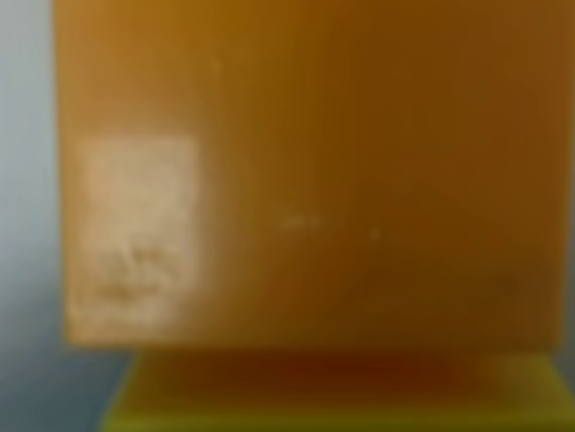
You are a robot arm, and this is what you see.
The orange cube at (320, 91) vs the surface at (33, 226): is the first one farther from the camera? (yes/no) no
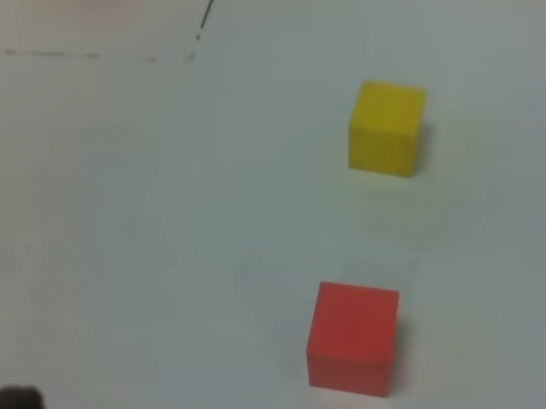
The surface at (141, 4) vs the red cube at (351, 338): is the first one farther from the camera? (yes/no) yes
